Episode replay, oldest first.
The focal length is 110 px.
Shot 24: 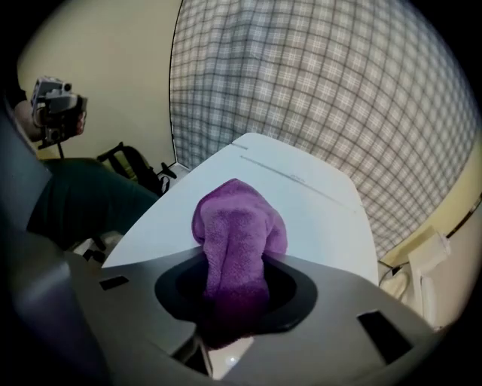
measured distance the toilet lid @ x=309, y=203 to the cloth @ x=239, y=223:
149 millimetres
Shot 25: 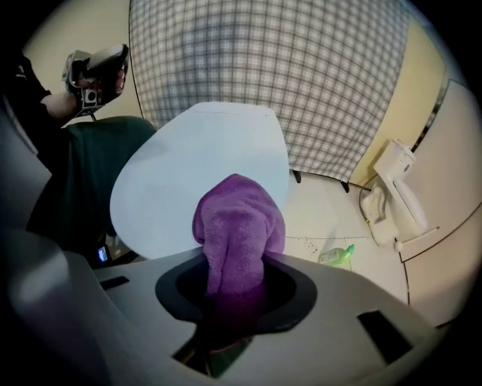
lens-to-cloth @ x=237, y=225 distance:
93 millimetres
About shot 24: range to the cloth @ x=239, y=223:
95 millimetres
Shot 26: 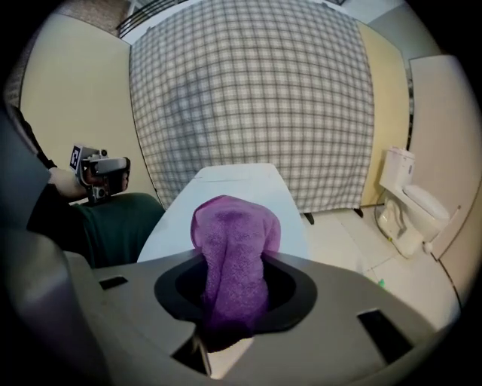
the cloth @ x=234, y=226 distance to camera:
96 millimetres
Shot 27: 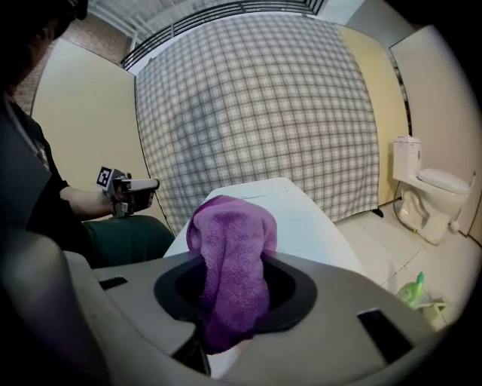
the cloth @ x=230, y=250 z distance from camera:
85 millimetres
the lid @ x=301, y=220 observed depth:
245 millimetres
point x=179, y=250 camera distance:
237 millimetres
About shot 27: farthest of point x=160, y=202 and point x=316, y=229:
Point x=160, y=202
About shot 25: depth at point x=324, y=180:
932 millimetres
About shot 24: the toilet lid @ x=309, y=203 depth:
182 millimetres
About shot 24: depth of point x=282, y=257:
81 millimetres
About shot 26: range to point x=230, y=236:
92 millimetres
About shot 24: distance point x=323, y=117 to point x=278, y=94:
165 millimetres
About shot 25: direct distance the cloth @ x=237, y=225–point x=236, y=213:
10 millimetres
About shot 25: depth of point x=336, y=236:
635 millimetres
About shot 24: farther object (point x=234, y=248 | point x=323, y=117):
Point x=323, y=117
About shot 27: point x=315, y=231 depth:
200 millimetres
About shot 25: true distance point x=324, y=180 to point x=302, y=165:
315 millimetres
